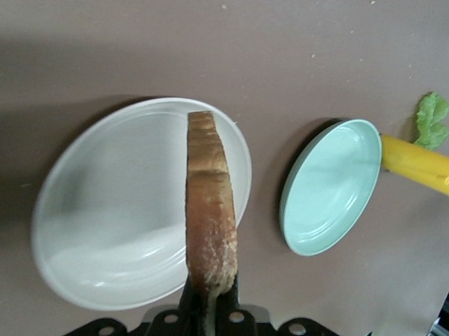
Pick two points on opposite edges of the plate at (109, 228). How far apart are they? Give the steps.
Real span: about 20.0 cm
Opposite edges: (57, 292), (220, 110)
Apparent span = sqrt((220 - 57)^2 + (292 - 110)^2) = 244 px
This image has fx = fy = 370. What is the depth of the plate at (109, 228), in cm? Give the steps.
Depth = focal length * real span / apparent span = 370 * 20.0 / 244 = 30.3 cm
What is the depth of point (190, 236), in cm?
11.8
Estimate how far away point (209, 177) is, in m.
0.133
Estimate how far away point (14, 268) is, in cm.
28.3
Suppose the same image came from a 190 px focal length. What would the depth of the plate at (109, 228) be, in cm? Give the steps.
Depth = focal length * real span / apparent span = 190 * 20.0 / 244 = 15.6 cm
